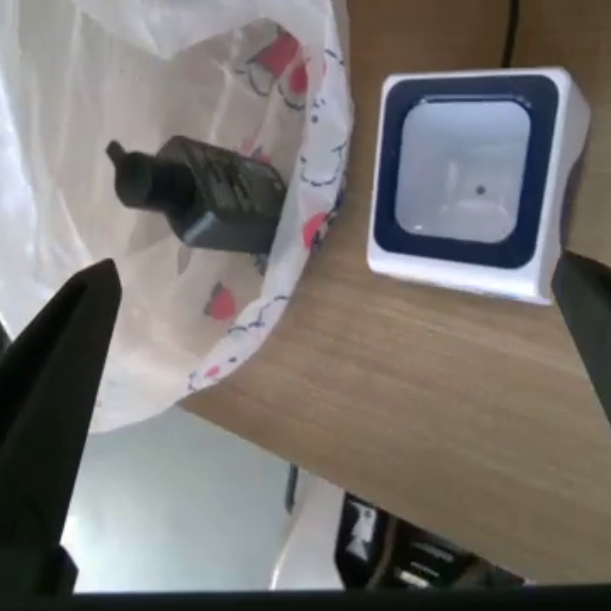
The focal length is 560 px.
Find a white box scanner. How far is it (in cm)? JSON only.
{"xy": [482, 129], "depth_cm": 26.4}
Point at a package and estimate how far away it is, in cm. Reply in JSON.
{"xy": [67, 75], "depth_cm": 38.7}
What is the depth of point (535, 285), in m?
0.261
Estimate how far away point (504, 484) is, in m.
0.308
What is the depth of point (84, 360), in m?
0.106
